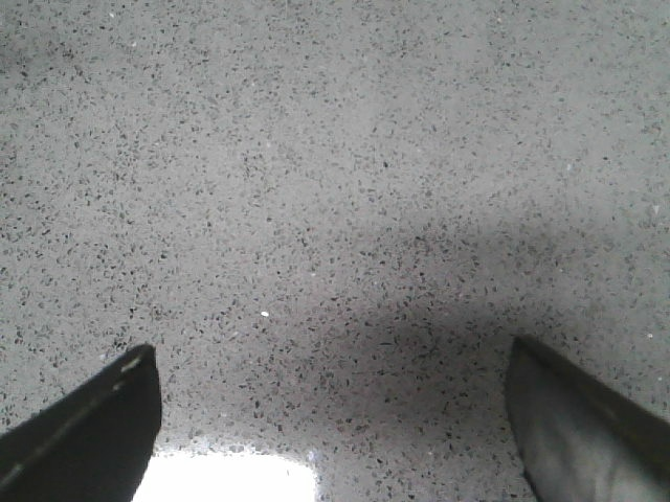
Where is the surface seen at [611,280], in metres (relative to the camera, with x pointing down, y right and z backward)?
(0.021, 0.137, -0.254)

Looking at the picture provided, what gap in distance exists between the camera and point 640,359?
0.802 ft

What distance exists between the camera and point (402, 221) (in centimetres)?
26.3

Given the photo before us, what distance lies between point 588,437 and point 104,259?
0.772 feet

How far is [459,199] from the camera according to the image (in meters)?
0.266

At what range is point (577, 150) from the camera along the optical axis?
27.1 centimetres

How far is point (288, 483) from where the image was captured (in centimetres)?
23.3

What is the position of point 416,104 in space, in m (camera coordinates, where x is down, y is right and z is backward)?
(-0.073, 0.046, -0.280)

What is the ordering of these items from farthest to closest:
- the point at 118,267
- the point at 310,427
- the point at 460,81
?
the point at 460,81 > the point at 118,267 > the point at 310,427

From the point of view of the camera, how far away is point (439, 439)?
0.236m

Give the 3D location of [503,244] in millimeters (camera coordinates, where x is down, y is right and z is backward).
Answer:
(3, 86, -259)

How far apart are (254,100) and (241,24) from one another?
0.049 metres

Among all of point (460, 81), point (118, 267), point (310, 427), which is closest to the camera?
point (310, 427)

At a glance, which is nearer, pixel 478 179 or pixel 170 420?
pixel 170 420

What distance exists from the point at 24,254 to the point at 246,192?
0.115m

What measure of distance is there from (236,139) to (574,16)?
0.661 feet

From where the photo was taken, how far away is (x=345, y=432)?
0.238 m

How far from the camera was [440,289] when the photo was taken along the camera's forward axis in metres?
0.254

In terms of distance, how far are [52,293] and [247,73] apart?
15.2 cm

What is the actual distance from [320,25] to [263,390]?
0.200 metres

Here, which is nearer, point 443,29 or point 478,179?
point 478,179

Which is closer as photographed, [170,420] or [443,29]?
[170,420]

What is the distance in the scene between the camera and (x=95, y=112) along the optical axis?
28.1 cm
